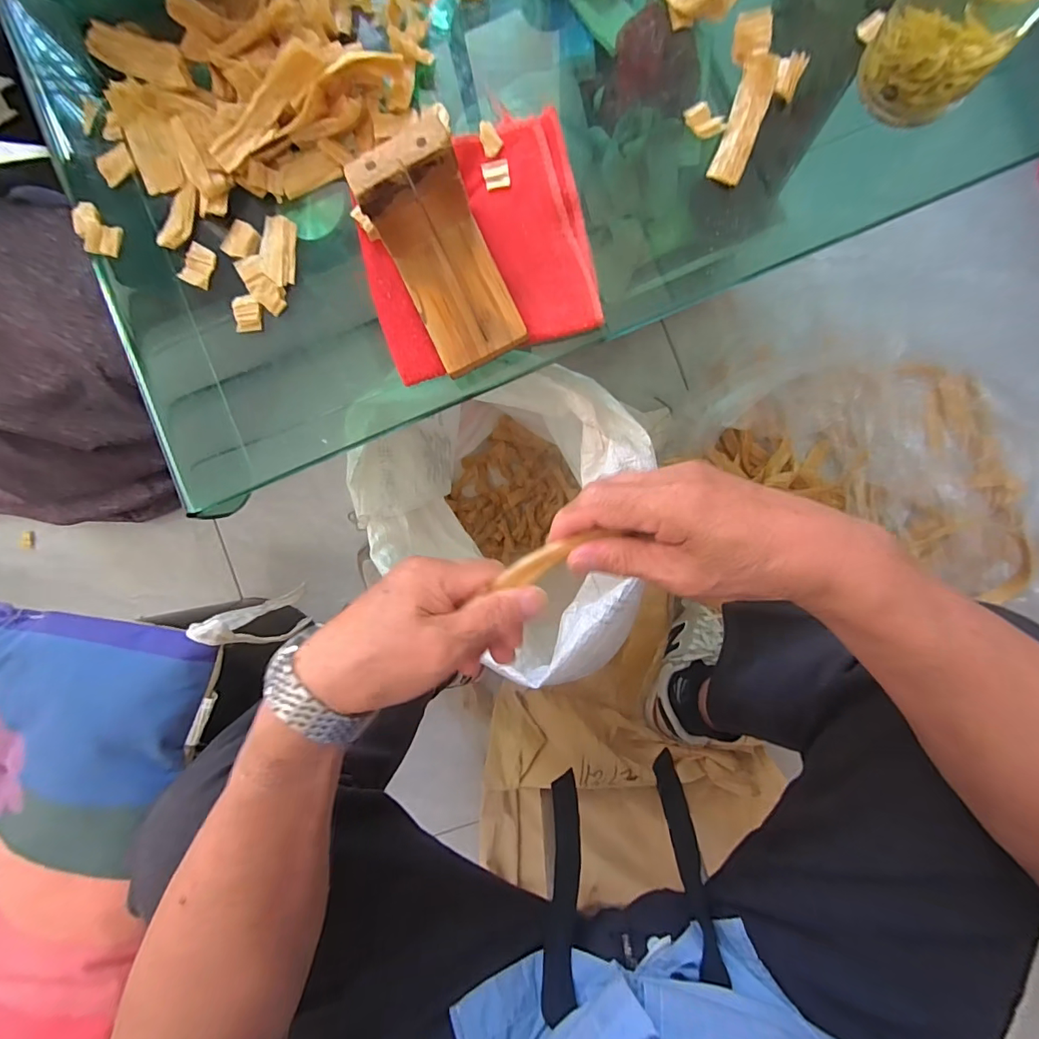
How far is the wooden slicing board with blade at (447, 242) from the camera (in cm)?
28.9
